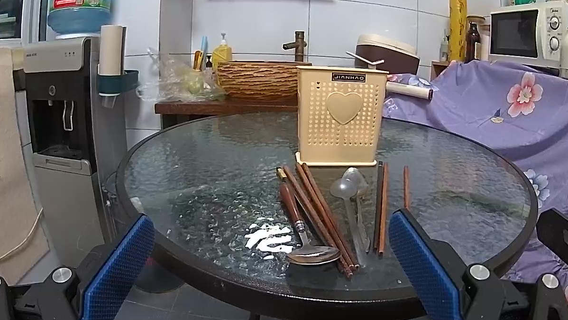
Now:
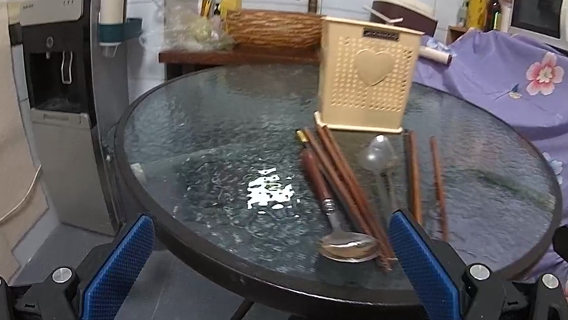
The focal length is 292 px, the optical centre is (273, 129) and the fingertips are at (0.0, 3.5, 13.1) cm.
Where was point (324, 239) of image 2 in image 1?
[294, 251]
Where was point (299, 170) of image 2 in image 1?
[277, 201]
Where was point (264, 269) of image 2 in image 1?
[241, 275]
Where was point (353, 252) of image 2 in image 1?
[317, 259]
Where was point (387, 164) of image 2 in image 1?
[357, 191]
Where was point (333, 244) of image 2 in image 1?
[300, 254]
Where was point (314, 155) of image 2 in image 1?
[291, 187]
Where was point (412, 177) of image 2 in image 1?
[380, 202]
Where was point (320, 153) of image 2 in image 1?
[297, 186]
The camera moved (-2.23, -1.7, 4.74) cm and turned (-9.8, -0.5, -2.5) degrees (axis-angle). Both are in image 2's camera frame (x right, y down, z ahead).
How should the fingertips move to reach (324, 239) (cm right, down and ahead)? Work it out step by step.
Match in image 1: (294, 251)
Lens distortion: small
Corrected for the turn = (294, 251) rotated by (9.8, 0.5, 2.5) degrees = (291, 197)
Parallax in y = 197 - 239 = -42 px
Pixels from centre = 197 - 129 = 68 px
Depth = (focal length * move down - pixels from centre * move ahead) / parallax = (292 * (-1.7) - 68 * 4.74) / (-42) = (-496.4 - 322.32) / (-42) = -818.72 / (-42) = 19.5 cm
Right of the camera ~ 3.7 cm
Down from the camera ~ 7.9 cm
Offset = (right, down, depth) - fingertips = (3.7, 7.9, 19.5) - (0.0, 3.5, 13.1) = (3.7, 4.4, 6.4) cm
Between the fingers? no
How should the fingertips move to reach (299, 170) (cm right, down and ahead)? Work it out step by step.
Match in image 1: (277, 201)
Lens distortion: small
Corrected for the turn = (277, 201) rotated by (9.8, 0.5, 2.5) degrees = (277, 150)
Parallax in x = 277 - 299 = -22 px
Pixels from centre = 277 - 273 = 4 px
Depth = (focal length * move right - pixels from centre * move ahead) / parallax = (292 * (-2.23) - 4 * 4.74) / (-22) = (-651.16 - 18.96) / (-22) = -670.12 / (-22) = 30.5 cm
Right of the camera = (x - centre x) * depth / focal length = (299 - 273) * 30.5 / 292 = 2.7 cm
Down from the camera = (y - centre y) * depth / focal length = (170 - 129) * 30.5 / 292 = 4.3 cm
Offset = (right, down, depth) - fingertips = (2.7, 4.3, 30.5) - (0.0, 3.5, 13.1) = (2.7, 0.8, 17.4) cm
Between the fingers? no
